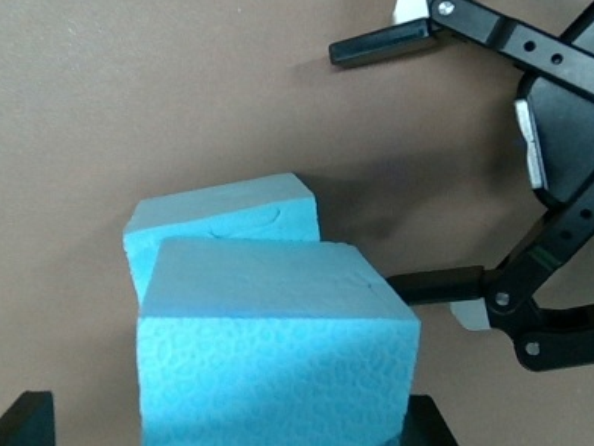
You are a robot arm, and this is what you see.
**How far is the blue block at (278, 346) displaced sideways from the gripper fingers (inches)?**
From here, 0.5 inches right.

